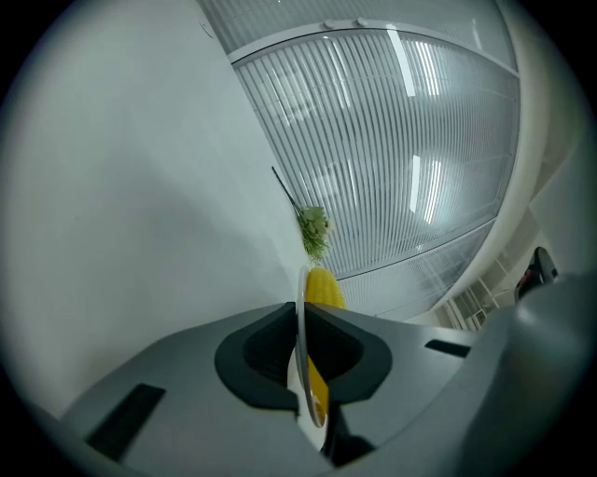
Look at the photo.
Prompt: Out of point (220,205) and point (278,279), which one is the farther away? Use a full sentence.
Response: Depth comparison of point (220,205) and point (278,279): the farther is point (278,279).

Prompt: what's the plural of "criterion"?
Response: criteria

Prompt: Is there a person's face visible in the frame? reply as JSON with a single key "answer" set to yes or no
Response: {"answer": "no"}

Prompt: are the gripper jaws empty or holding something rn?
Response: holding something

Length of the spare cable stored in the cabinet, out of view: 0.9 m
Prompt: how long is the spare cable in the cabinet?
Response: The spare cable is 0.9 m long.

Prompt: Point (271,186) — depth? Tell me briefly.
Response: The camera sees point (271,186) at a depth of 0.262 m.

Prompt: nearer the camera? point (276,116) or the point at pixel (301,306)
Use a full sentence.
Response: Between the point at pixel (301,306) and point (276,116), the nearer to the camera turns out to be the point at pixel (301,306).

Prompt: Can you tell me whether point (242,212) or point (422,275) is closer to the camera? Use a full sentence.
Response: When point (242,212) and point (422,275) are compared by distance to the camera, the closer is point (242,212).

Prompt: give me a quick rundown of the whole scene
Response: Fisheye wrist view with a grey gripper and black fingertips at the bottom, closed around a thin white item with a yellow object next to it. A plain white surface fills the left side, with some leafy greenery near the middle. A ribbed, glossy panel with bright light reflections takes up the upper right.

